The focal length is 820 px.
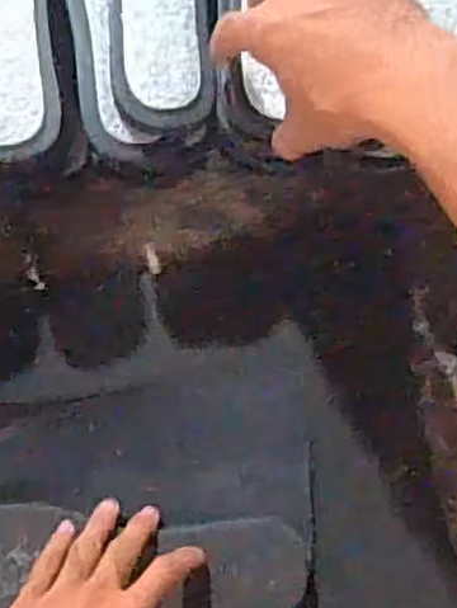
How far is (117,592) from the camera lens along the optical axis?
18.42 inches

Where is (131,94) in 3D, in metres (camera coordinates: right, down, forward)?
(-0.061, -0.129, 0.520)

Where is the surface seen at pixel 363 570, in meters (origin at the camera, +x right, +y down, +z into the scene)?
(0.095, 0.187, 0.565)

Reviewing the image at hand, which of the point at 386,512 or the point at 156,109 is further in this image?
the point at 386,512

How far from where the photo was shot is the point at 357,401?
592 mm

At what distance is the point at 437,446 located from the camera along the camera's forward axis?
1.935 ft

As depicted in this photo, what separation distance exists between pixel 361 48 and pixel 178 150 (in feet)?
0.56

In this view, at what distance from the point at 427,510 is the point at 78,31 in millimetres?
402

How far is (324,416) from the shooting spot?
0.58 metres

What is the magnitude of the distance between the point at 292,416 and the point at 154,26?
0.28 m

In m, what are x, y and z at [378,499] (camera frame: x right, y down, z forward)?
(0.107, 0.140, 0.579)

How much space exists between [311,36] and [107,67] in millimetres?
177

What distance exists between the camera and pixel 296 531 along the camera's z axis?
562 mm

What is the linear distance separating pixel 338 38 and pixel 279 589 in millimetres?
358

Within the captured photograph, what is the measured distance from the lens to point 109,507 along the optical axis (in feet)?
1.77

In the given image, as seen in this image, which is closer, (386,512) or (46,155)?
(46,155)

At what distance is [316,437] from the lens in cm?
58.2

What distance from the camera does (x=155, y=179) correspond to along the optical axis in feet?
1.76

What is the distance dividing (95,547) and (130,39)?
317 millimetres

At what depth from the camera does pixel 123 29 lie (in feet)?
1.72
